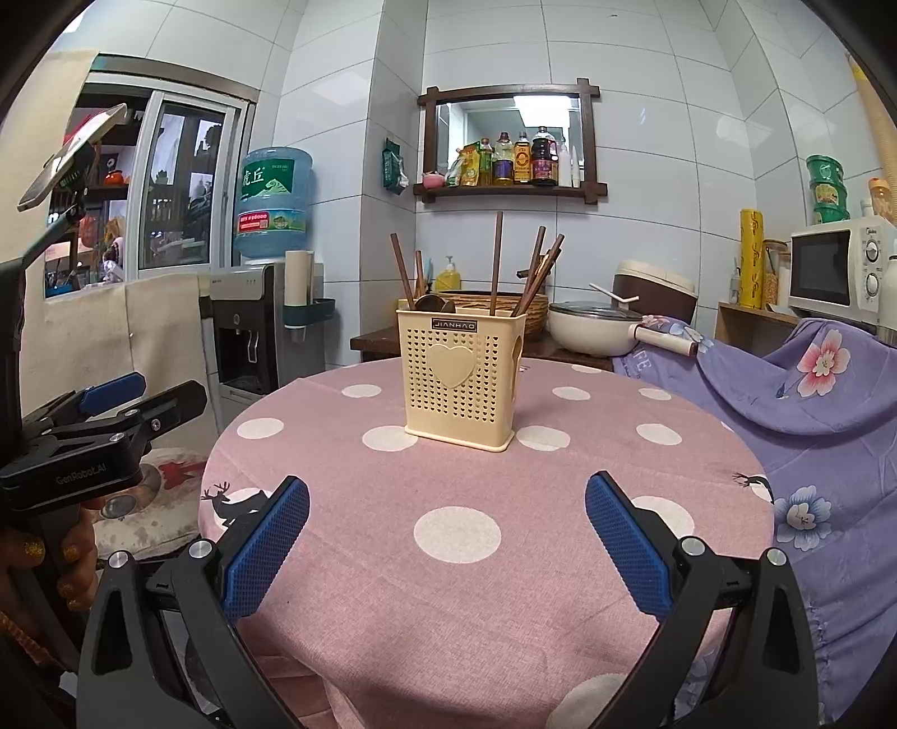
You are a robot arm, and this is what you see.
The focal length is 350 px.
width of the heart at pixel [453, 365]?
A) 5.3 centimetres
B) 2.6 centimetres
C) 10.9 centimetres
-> A
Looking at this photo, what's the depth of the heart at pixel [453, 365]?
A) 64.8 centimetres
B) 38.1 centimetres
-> B
